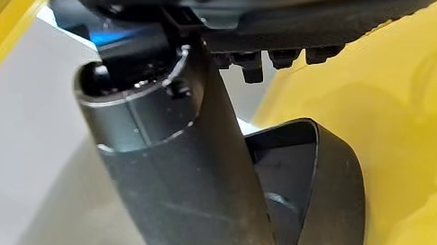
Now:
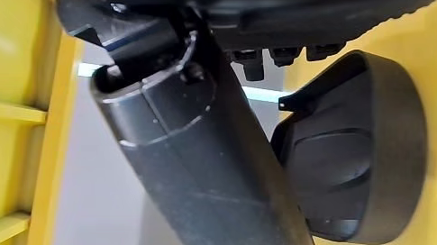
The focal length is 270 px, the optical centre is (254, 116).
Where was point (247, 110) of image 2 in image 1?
on the gripper
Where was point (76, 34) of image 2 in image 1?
on the gripper
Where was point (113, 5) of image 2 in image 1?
on the gripper
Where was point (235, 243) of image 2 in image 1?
moved
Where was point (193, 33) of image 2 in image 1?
on the gripper
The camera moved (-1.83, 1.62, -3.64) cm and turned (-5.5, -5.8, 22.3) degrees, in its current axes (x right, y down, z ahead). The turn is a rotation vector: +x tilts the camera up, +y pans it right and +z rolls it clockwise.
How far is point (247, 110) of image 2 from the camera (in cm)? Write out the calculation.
Match in image 1: it moves with the camera, so can't triangulate
Depth by eye: about 6.1 cm
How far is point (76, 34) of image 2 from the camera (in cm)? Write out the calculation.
Match in image 1: it moves with the camera, so can't triangulate
Depth by eye: about 5.9 cm
